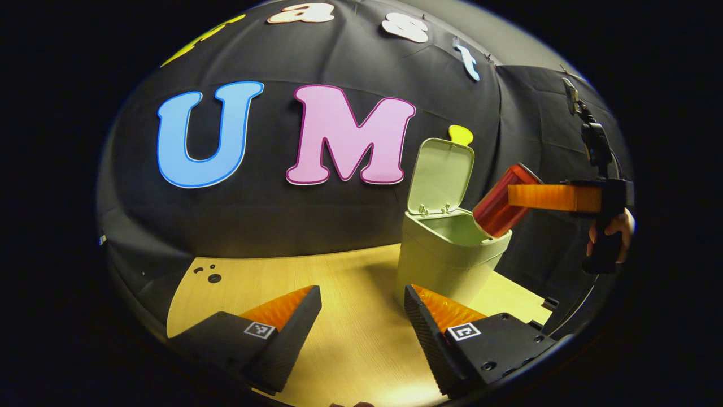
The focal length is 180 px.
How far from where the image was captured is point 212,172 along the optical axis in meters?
0.325

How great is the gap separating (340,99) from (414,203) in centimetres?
35.6

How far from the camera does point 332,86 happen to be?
1.195 feet

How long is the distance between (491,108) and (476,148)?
33.9cm

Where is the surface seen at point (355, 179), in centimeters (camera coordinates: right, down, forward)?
(-1.7, -9.4, 51.6)

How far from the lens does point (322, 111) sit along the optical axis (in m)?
0.387

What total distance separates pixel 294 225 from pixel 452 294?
0.460 meters

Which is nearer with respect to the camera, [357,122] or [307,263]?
[357,122]

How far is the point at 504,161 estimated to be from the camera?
2.345 feet

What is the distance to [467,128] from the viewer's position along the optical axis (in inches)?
23.80

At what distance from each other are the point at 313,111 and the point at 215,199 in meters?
0.366

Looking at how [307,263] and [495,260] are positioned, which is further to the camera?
[307,263]

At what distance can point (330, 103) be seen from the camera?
0.384 m

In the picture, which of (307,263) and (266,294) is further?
(307,263)

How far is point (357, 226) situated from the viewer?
0.602 metres

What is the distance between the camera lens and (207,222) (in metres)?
0.386

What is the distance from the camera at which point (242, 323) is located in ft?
0.204

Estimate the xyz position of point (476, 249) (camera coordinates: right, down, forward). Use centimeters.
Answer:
(17.7, 7.3, 23.2)

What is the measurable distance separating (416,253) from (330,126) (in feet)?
1.298

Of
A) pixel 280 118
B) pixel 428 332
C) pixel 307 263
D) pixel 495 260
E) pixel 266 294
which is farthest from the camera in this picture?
pixel 307 263

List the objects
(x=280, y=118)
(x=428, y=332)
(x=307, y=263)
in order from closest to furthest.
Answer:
(x=428, y=332)
(x=280, y=118)
(x=307, y=263)

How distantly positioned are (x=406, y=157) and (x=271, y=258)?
0.604 metres

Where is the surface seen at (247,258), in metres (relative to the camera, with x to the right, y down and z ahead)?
(-0.394, 0.196, 0.515)
